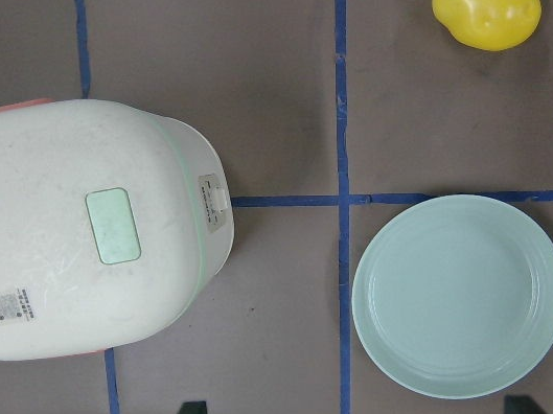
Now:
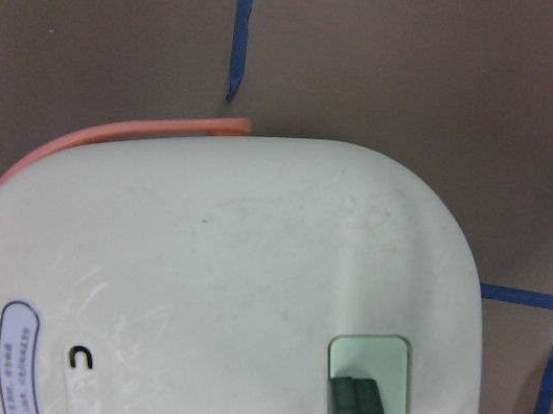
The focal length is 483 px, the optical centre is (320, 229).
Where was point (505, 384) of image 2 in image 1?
[314, 265]
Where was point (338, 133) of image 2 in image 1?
[162, 110]
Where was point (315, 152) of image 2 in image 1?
[66, 104]
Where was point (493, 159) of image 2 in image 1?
[268, 109]
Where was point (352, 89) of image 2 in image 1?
[165, 78]
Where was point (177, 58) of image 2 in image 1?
[43, 78]
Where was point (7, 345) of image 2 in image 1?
out of view
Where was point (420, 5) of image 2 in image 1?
[197, 14]
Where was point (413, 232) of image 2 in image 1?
[115, 133]
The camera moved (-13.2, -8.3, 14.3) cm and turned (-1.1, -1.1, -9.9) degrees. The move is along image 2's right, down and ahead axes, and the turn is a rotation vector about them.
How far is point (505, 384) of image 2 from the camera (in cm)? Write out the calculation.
Same point in image 1: (314, 265)
Lens distortion: small
Without the rotation = (314, 265) rotated by (1.1, 1.1, 9.9) degrees = (318, 255)
Disparity in x = 318 - 505 = -187 px
Pixels from centre = 318 - 320 = -2 px
Depth = (focal length · move right - pixels from centre · move ahead) / disparity = (483 · (-13.2) - (-2) · 14.3) / (-187) = (-6375.6 - (-28.6)) / (-187) = -6347 / (-187) = 33.9 cm
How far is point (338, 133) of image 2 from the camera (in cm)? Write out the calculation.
Same point in image 1: (162, 110)
Lens distortion: small
Without the rotation = (162, 110) rotated by (1.1, 1.1, 9.9) degrees = (195, 76)
Disparity in x = 195 - 338 = -143 px
Pixels from centre = 195 - 320 = -125 px
Depth = (focal length · move right - pixels from centre · move ahead) / disparity = (483 · (-13.2) - (-125) · 14.3) / (-143) = (-6375.6 - (-1787.5)) / (-143) = -4588.1 / (-143) = 32.1 cm
